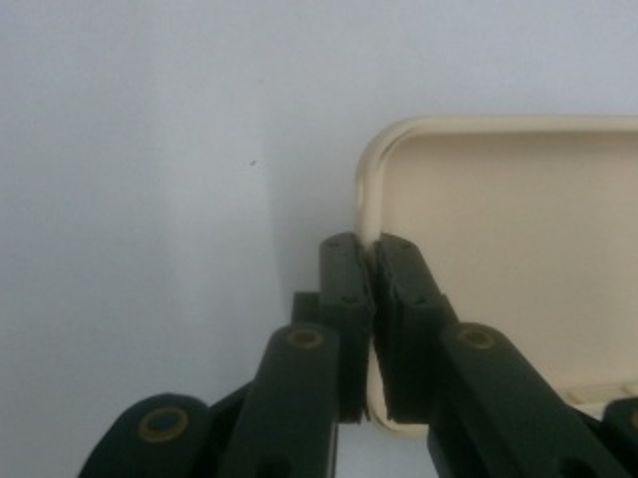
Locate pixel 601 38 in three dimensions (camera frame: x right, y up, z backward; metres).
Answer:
(0.118, 0.084, -0.179)

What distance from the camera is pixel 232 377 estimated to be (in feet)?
0.450

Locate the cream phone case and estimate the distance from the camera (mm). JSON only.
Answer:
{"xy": [561, 259], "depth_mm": 100}

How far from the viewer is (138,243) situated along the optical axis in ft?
0.456

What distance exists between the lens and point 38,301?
13.2cm

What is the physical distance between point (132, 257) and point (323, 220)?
0.208 feet

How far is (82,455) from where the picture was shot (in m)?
0.129

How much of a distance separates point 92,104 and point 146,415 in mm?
118

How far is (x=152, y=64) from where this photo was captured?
0.147 m

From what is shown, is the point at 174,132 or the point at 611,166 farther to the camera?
the point at 174,132

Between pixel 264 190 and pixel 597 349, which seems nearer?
pixel 597 349

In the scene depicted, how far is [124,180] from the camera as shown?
14.1 cm

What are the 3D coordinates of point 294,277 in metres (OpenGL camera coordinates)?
(-0.008, -0.013, -0.145)

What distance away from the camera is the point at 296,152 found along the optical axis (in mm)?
152

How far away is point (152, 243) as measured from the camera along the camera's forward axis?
139 millimetres

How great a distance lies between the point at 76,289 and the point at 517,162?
0.129 metres

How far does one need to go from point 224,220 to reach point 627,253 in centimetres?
11.4
